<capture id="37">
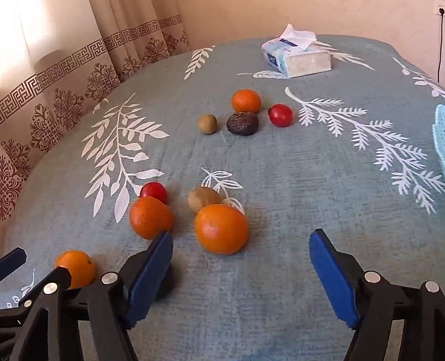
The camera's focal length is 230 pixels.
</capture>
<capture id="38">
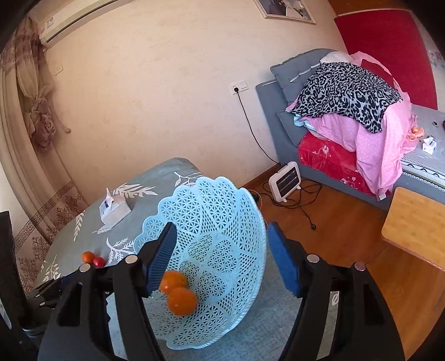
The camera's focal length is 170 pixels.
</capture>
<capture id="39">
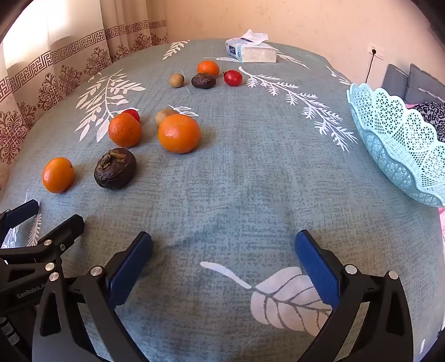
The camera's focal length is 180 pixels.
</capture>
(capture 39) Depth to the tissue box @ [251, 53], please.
I'd say 32.3 centimeters.

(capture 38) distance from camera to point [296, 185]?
I'd estimate 135.5 centimeters.

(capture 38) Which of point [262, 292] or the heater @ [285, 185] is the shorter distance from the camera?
Point [262, 292] is closest.

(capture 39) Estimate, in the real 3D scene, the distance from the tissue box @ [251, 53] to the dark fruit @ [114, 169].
Just about 37.9 centimeters.

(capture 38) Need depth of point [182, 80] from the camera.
111.6 centimeters.

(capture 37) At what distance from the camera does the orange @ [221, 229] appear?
Approximately 15.3 centimeters.

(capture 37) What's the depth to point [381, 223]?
Its depth is about 14.2 centimeters.

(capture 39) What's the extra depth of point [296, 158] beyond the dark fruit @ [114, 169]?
3.0 centimeters farther.

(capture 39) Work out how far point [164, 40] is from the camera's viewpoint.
Depth: 84.8 centimeters.

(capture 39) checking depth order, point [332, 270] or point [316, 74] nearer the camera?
Point [332, 270] is nearer the lens.

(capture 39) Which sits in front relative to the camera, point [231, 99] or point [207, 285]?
Point [207, 285] sits closer.

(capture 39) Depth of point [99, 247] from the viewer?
Maybe 10.5 centimeters.

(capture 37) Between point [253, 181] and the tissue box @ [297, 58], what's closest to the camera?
That's point [253, 181].

